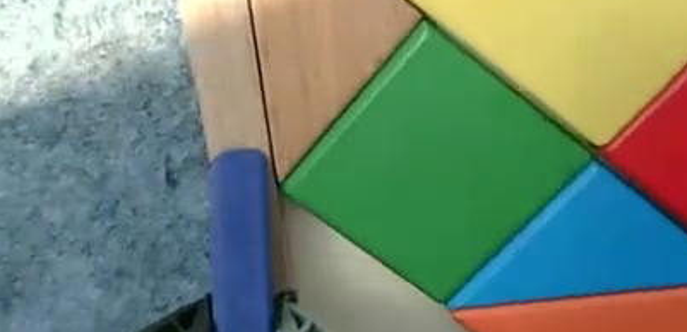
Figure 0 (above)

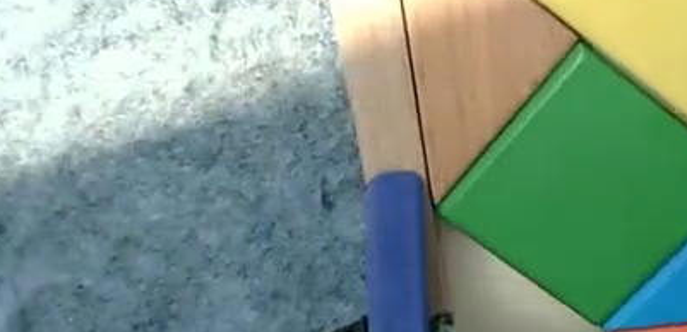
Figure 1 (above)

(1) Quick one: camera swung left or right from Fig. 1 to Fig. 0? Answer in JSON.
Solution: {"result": "right"}
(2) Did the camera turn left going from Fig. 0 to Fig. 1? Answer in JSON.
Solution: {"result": "yes"}
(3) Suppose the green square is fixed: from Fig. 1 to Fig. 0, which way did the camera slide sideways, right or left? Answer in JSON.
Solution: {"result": "right"}
